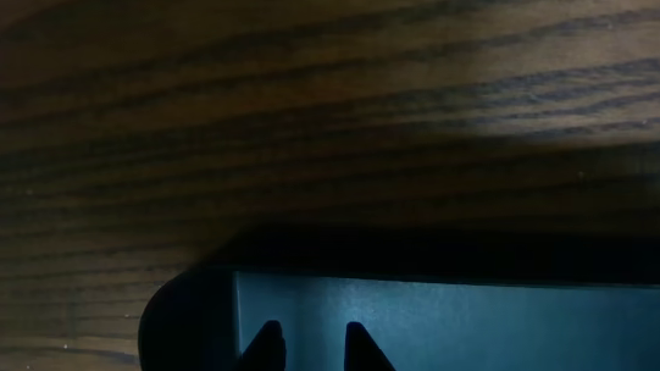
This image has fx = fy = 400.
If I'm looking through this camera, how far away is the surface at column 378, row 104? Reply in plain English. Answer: The surface at column 378, row 104 is at a depth of 11.4 cm.
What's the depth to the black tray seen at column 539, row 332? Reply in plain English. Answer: Along the camera's viewing axis, the black tray seen at column 539, row 332 is 12.8 cm out.
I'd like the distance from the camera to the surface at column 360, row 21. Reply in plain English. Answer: Judging by eye, the surface at column 360, row 21 is 10.8 cm from the camera.
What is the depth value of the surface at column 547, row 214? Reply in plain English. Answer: The estimated depth of the surface at column 547, row 214 from the camera is 12.2 cm.
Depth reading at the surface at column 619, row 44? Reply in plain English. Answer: The camera is separated from the surface at column 619, row 44 by 11.1 cm.
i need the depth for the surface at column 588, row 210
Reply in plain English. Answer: The distance from the camera to the surface at column 588, row 210 is 12.2 cm.
